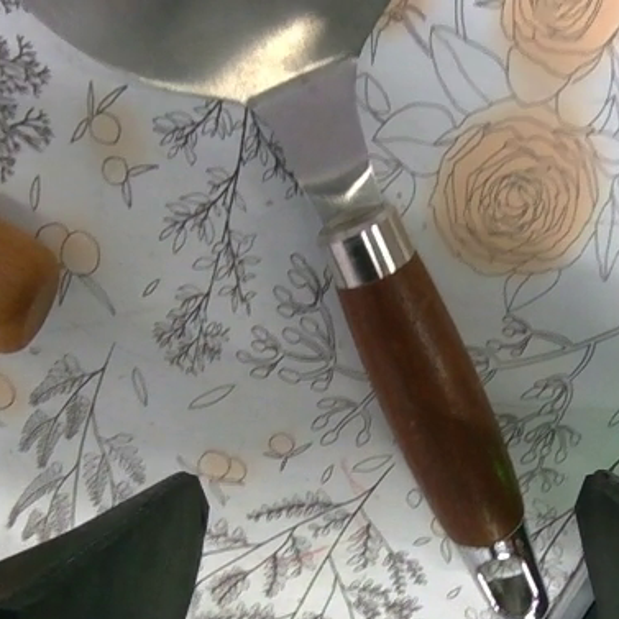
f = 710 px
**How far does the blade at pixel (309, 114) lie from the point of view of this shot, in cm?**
roughly 15.5 cm

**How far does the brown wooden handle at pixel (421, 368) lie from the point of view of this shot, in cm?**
roughly 16.2 cm

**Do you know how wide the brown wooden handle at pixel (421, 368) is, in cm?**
roughly 2.4 cm

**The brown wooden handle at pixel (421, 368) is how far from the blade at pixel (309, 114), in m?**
roughly 0.061 m

